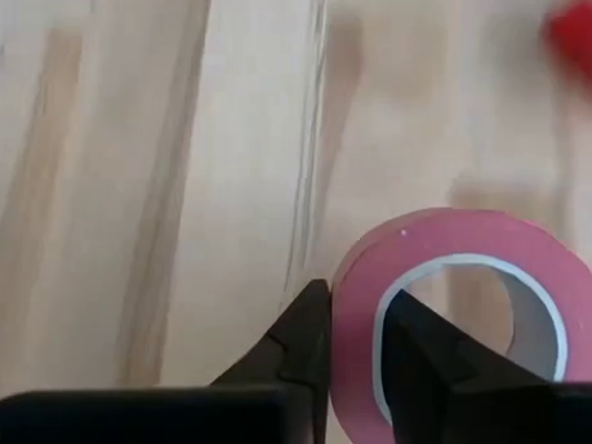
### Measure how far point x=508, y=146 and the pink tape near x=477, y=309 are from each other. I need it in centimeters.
~5.6 cm

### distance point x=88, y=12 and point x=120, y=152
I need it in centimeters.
~5.9 cm

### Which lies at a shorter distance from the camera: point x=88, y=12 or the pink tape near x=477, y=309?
The pink tape near x=477, y=309

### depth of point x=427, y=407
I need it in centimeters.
~6.5 cm

